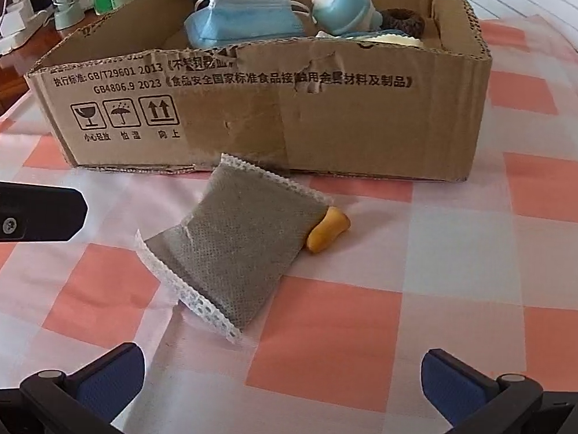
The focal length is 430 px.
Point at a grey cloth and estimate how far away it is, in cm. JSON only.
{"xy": [229, 253], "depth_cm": 18.4}
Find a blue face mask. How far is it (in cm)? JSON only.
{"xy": [236, 15], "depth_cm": 26.9}
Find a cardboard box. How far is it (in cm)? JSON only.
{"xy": [303, 104], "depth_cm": 19.3}
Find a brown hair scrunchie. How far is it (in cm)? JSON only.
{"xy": [403, 21], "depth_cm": 30.1}
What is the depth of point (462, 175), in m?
0.21
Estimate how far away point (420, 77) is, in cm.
16.9
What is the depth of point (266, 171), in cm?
21.7
